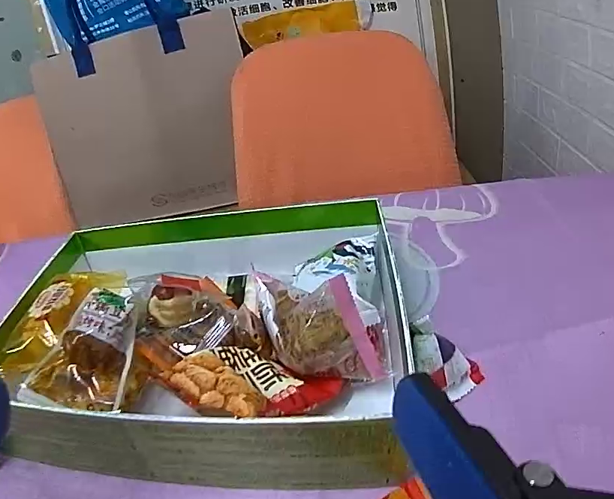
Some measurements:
> What is the depth value of the red-and-white packet at pixel [445, 364] in inches? Just the number.
10.5
> Can you tell if pixel [191, 174] is more than 23 inches away from the camera?
Yes.
> farther from camera: pixel [401, 350] than pixel [115, 143]?
No.
